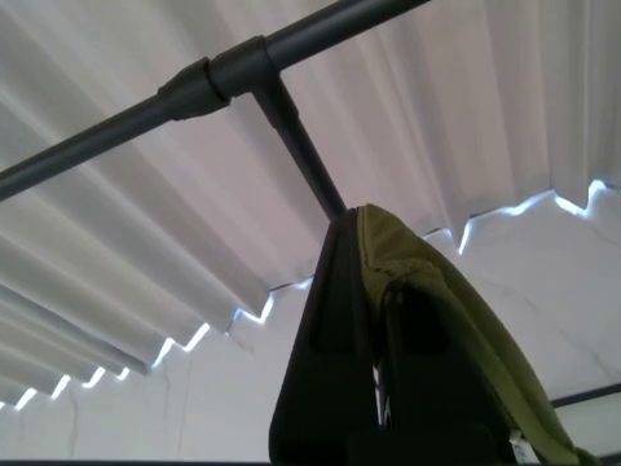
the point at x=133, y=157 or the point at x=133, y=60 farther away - the point at x=133, y=157
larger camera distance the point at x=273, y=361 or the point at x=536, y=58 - the point at x=273, y=361
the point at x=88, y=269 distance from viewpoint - 1.36 m
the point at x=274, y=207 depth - 1.29 m
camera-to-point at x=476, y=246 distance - 1.40 m
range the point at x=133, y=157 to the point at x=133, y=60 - 0.27 m
